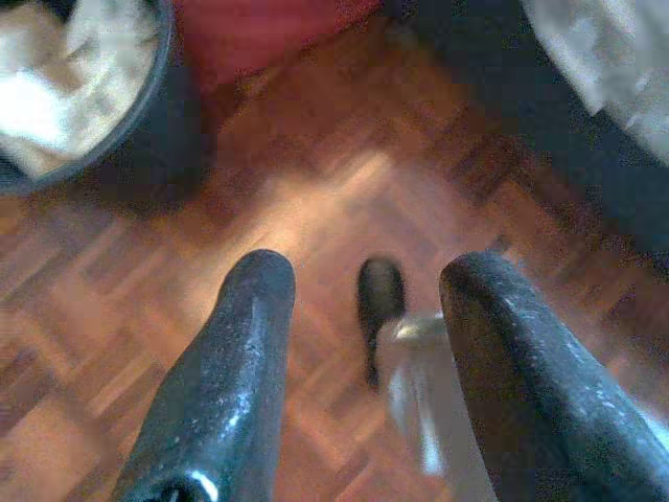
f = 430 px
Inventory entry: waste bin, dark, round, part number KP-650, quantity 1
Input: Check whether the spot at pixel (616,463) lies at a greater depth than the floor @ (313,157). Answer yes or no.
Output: no
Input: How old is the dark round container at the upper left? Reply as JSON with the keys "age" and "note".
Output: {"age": null, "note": "The container's age can't be told from the photo."}
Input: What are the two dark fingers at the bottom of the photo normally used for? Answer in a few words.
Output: Gripping and picking up objects.
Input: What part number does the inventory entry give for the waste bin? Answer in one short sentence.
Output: The part number given is KP-650.
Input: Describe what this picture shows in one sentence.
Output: Two dark gripper fingers point over a reddish-brown wooden parquet floor, with a pale object and a small dark one between them, a dark round container of crumpled pale material at the upper left, and something red at the top.
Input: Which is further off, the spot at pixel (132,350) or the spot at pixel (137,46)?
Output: the spot at pixel (132,350)
